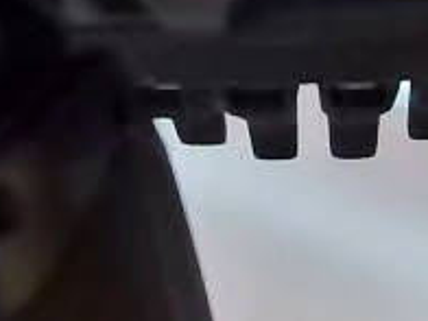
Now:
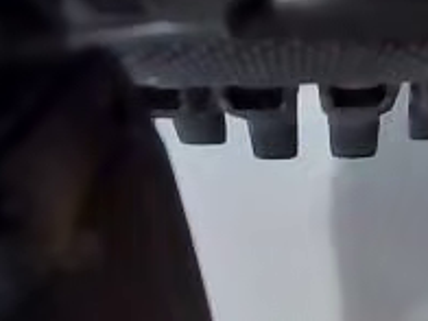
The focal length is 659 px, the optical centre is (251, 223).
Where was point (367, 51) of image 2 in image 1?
on the gripper
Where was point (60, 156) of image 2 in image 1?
on the gripper
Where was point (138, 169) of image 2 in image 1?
on the gripper
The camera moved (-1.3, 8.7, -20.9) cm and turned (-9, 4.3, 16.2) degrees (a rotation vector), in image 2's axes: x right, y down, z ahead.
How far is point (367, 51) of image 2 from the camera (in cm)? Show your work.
In image 1: it moves with the camera, so can't triangulate
Estimated depth ≈ 7.1 cm
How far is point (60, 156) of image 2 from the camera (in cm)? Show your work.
In image 1: it moves with the camera, so can't triangulate
Estimated depth ≈ 5.5 cm
